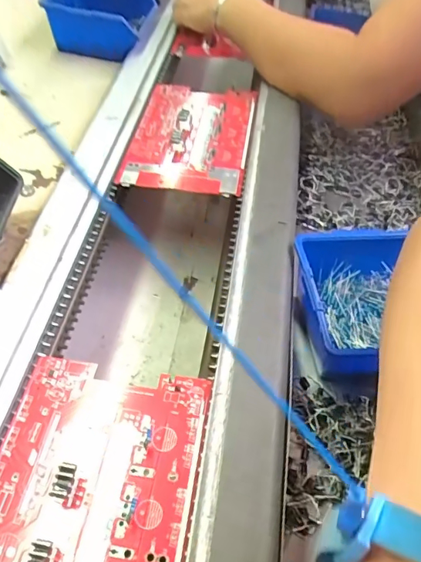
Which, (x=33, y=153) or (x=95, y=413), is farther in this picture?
(x=33, y=153)

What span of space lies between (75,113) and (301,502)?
0.48 metres

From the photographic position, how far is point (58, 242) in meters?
0.40

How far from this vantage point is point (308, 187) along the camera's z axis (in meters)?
0.55

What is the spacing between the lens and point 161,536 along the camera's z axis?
0.26 metres

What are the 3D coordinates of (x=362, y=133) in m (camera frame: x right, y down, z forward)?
(0.194, -0.188, 0.610)

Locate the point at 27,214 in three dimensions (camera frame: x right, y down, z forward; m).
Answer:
(-0.178, -0.064, 0.447)

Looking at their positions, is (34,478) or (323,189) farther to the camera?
(323,189)

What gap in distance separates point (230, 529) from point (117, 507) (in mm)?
69

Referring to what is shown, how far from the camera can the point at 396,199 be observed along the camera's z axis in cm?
53.0

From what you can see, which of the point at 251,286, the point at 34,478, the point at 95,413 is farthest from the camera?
the point at 251,286

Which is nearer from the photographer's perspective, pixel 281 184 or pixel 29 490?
pixel 29 490

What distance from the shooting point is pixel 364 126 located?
598mm

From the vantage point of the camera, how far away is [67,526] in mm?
263

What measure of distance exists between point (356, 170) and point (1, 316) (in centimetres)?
43.4

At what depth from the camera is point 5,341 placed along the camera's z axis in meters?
0.33

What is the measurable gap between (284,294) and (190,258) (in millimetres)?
193

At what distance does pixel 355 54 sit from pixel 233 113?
0.473 ft

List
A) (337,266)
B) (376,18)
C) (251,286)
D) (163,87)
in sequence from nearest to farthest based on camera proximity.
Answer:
(251,286) → (337,266) → (376,18) → (163,87)

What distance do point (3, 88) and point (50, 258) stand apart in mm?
319

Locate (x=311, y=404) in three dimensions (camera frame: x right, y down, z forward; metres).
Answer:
(0.080, 0.098, 0.366)

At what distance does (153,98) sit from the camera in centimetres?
59.3

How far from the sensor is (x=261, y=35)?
0.60 metres
